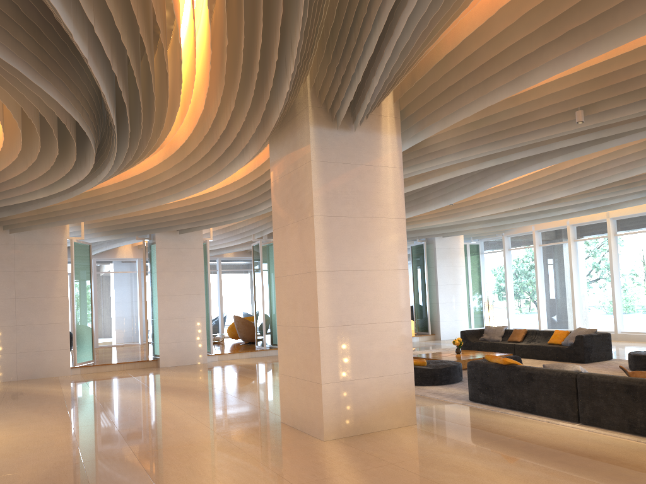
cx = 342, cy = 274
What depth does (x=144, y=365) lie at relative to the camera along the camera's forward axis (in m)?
14.7

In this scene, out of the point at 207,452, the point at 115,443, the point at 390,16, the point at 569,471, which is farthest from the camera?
the point at 115,443

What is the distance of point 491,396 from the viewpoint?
7.50 metres

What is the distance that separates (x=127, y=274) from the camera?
70.8 feet

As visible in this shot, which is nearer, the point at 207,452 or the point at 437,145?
the point at 207,452

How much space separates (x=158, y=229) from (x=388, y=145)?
935 centimetres

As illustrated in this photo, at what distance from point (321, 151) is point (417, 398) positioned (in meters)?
4.11

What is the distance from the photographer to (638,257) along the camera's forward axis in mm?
15473

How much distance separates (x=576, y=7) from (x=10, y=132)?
7.91 meters

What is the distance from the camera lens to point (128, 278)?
21.6m

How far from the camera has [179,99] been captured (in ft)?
21.3

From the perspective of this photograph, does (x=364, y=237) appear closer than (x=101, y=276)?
Yes

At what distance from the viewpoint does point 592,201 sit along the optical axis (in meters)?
13.7

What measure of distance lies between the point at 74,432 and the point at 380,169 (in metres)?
5.15

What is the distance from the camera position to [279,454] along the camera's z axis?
5.72 meters

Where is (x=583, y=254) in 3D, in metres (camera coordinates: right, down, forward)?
(7.35, -0.59, 17.02)

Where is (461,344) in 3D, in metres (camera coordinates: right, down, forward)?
(2.61, 1.54, 12.26)

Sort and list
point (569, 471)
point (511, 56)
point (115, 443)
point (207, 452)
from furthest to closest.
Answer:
point (115, 443)
point (207, 452)
point (511, 56)
point (569, 471)

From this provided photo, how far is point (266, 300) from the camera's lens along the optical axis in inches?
674

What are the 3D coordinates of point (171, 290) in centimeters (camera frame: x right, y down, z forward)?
(-452, 44, 1483)

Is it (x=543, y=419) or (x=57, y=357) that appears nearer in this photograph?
(x=543, y=419)

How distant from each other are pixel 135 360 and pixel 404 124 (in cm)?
1067

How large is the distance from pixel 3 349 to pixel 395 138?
11.2 metres
